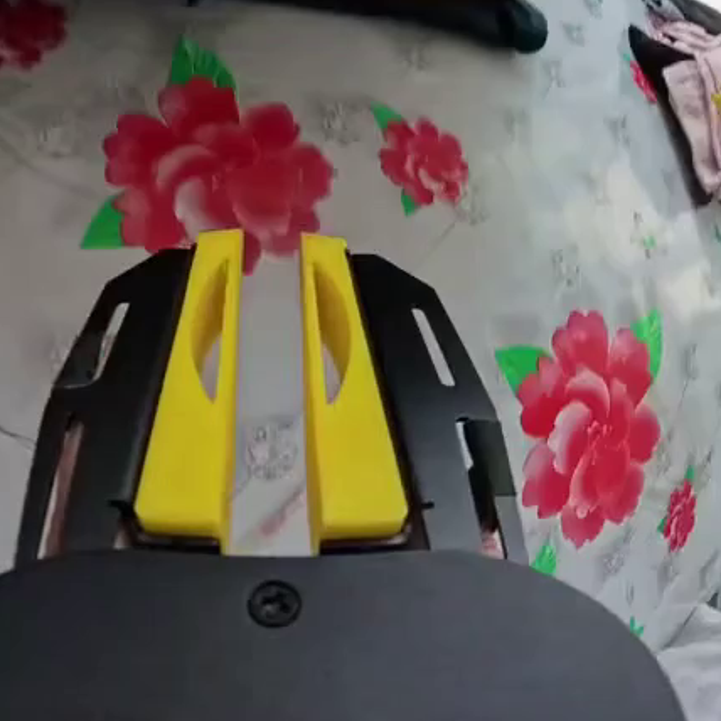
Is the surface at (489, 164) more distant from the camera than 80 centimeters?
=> no
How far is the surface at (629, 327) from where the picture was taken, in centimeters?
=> I'd say 48.8 centimeters.
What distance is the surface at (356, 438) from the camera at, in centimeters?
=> It's 8.0 centimeters away.
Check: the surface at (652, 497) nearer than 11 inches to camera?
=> no
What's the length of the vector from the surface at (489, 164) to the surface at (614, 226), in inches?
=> Around 7.7 inches.
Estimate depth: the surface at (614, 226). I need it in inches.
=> Somewhere near 19.6 inches.
